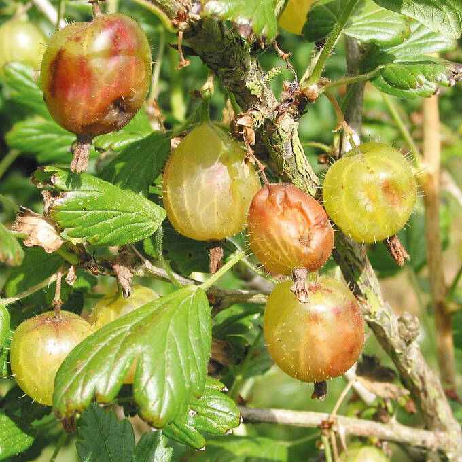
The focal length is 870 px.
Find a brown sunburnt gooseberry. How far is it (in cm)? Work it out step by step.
Position in the image: (96, 78)
Edge pixels: (71, 168), (117, 13)
Size in pixels = sqrt((117 - 71)^2 + (168 - 13)^2) = 162 px
Actual size ≈ 2.8 cm
Distance from the camera = focal length * actual size / size in pixels = 870 * 2.8 / 162 = 15.0 cm
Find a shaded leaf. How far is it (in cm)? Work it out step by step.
Position in the image: (156, 355)
Edge pixels: (53, 401), (210, 325)
Size in pixels = sqrt((210 - 53)^2 + (401 - 325)^2) = 174 px
Actual size ≈ 3.1 cm
Distance from the camera = focal length * actual size / size in pixels = 870 * 3.1 / 174 = 15.5 cm
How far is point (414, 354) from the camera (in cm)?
20.7
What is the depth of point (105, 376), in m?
0.150
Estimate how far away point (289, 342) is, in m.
0.167
